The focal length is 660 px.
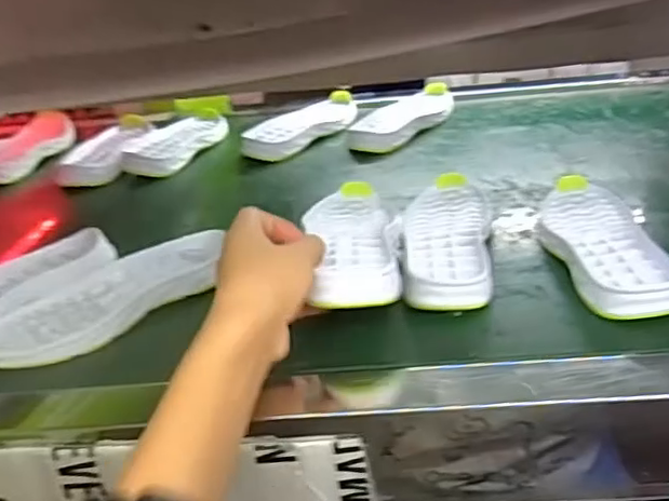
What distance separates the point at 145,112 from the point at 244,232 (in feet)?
2.38

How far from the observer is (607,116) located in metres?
0.82

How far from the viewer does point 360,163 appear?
81.5cm

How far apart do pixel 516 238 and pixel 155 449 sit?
374 mm

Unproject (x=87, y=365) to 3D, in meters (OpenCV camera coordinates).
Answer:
(-0.203, 0.098, 0.574)

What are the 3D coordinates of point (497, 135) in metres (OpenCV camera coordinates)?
(0.201, -0.139, 0.810)

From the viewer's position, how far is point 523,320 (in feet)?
1.55

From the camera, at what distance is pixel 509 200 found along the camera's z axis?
25.65 inches

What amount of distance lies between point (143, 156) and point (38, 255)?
0.26 meters

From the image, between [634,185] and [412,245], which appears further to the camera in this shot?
[634,185]

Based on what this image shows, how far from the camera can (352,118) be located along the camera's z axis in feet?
3.03

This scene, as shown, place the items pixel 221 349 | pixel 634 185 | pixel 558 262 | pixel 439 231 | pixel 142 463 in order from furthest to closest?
pixel 634 185, pixel 439 231, pixel 558 262, pixel 221 349, pixel 142 463

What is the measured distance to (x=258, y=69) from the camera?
0.12 m

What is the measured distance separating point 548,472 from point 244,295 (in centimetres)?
65.1

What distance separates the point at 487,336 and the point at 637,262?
0.13 metres

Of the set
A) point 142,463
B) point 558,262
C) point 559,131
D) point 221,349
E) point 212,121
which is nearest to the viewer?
point 142,463

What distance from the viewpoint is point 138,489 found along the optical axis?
31.6 centimetres

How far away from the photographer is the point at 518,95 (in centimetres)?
95.7

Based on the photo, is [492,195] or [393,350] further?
[492,195]

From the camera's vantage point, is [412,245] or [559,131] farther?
[559,131]

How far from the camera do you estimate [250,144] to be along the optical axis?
877mm

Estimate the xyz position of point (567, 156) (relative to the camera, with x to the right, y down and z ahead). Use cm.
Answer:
(26.4, -10.5, 73.4)

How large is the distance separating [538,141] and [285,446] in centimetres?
52.5
